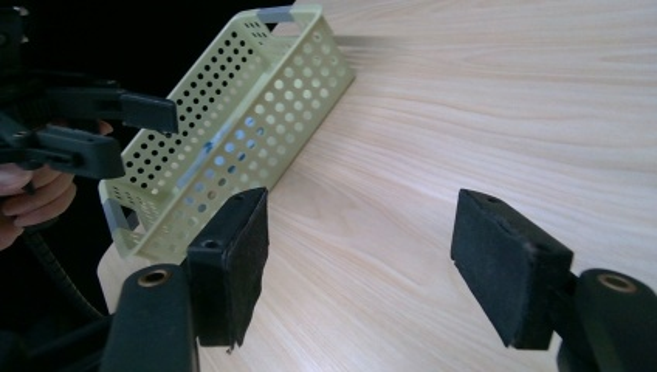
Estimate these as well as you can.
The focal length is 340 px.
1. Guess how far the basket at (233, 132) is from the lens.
30.3 centimetres.
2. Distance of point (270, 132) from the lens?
32.9 centimetres.
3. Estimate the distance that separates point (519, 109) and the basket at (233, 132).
23.2 centimetres.
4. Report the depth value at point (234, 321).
7.1 centimetres.
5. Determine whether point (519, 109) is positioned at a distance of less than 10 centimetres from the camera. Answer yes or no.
No.
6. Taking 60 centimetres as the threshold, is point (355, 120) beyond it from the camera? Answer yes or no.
No.
